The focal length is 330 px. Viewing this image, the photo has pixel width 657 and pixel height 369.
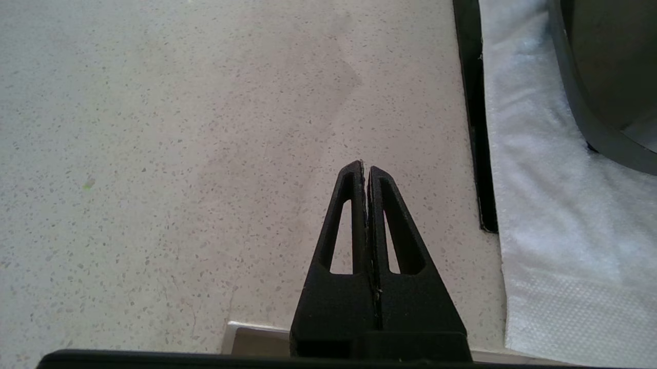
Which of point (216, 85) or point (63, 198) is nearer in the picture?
point (63, 198)

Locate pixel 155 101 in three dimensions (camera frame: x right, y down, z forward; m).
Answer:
(-0.201, -0.101, 0.384)

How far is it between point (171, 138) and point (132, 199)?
7.7cm

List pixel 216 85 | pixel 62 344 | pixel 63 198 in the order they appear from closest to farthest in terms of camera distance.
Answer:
pixel 62 344
pixel 63 198
pixel 216 85

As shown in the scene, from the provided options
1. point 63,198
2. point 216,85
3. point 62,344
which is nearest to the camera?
point 62,344

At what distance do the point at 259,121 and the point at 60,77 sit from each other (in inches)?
10.05

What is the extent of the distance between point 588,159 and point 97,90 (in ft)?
1.80

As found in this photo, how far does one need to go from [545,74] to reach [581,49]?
0.215 feet

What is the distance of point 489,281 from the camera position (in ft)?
0.97

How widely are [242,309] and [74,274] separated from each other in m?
0.15

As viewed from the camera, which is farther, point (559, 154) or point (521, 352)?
point (559, 154)

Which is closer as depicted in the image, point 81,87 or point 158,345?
point 158,345

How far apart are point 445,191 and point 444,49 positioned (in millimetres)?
223

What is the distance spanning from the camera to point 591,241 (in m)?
0.31

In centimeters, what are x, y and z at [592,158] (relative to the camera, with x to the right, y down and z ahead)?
(27.2, -3.1, 34.2)

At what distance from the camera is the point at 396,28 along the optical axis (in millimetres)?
467

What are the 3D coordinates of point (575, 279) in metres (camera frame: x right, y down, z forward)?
(0.217, 0.080, 0.293)

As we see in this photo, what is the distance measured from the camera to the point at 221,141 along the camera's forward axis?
358mm

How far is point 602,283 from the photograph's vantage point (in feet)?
0.95

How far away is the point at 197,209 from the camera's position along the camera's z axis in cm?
32.0

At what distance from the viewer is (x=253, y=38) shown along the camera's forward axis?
44.3 cm

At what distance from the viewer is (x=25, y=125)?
14.38 inches

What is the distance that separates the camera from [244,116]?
377 mm
